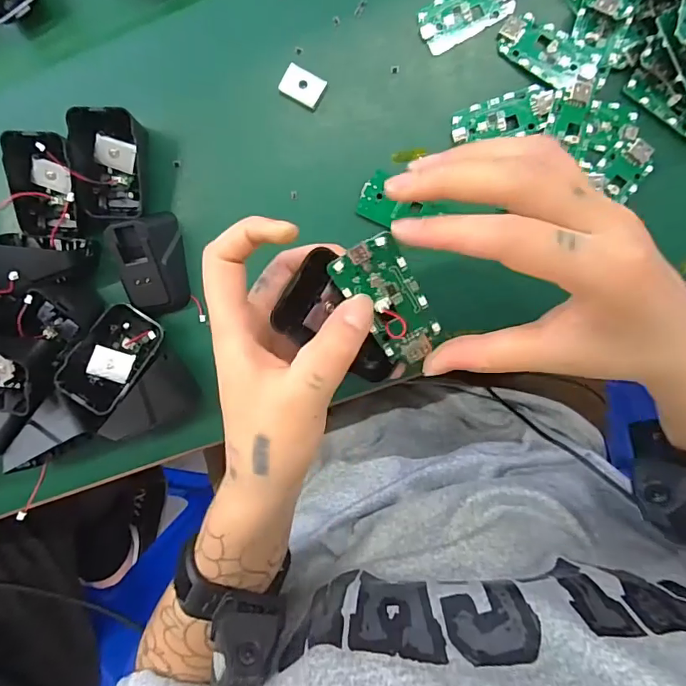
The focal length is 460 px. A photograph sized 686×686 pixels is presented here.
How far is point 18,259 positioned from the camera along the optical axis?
11.22 inches

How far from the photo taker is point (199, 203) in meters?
0.324

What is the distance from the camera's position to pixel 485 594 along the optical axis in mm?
245

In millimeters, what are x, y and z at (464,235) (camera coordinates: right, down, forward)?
(47, -43, 181)

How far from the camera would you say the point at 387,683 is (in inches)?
8.51

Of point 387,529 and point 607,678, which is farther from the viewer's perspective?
point 387,529

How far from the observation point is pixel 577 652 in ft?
0.703

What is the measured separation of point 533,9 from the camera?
0.954ft

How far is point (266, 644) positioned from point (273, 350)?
0.500 ft

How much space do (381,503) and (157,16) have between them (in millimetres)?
398

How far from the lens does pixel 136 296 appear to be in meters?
0.307

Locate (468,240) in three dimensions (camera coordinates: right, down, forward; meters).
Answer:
(0.048, -0.041, 0.181)

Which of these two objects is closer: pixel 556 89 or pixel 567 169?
pixel 567 169

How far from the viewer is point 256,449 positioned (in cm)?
21.4

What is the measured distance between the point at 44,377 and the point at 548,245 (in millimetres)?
320

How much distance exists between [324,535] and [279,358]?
197 millimetres

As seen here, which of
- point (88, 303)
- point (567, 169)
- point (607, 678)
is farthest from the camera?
point (88, 303)

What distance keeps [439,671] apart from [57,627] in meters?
0.487

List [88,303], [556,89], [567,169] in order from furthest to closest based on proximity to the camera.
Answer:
[88,303]
[556,89]
[567,169]

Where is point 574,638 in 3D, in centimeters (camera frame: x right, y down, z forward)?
(9.9, 12.6, 21.7)

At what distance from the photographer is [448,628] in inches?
9.30

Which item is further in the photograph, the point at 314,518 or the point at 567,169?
the point at 314,518
